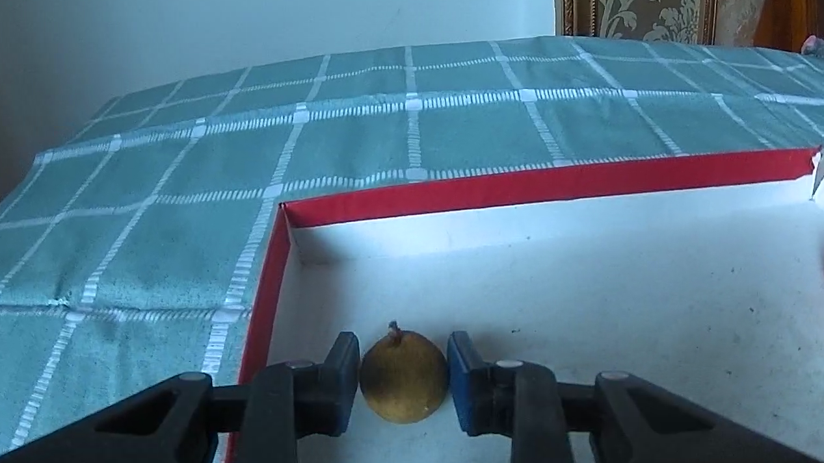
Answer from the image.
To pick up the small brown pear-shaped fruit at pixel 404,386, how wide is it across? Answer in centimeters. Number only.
2.9
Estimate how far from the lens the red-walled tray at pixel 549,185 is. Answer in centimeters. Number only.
21.6
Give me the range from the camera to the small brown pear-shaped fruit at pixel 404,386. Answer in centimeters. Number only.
14.4
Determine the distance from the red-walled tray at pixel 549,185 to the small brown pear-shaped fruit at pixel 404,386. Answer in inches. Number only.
4.7
